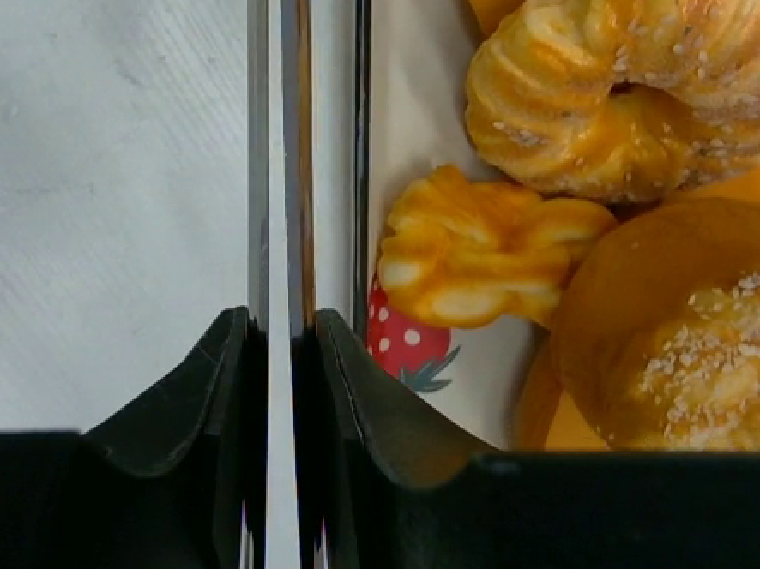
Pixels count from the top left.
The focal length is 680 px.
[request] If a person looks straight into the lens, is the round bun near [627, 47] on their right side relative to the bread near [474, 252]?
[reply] no
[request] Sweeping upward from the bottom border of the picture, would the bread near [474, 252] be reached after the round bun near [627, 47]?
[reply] no
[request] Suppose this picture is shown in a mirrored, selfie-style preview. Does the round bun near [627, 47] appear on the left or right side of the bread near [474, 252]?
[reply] left
